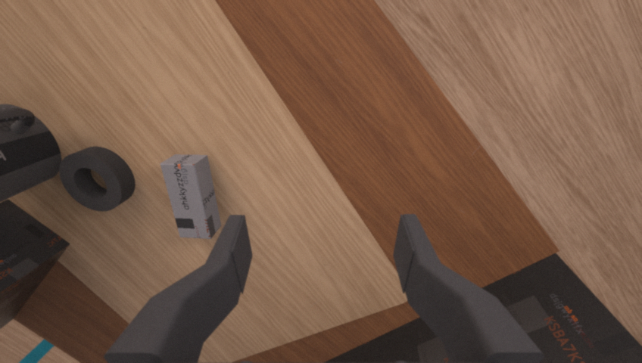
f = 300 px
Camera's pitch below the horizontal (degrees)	64
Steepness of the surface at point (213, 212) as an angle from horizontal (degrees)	90
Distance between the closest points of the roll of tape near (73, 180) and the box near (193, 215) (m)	0.050
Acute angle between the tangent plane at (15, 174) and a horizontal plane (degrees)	89
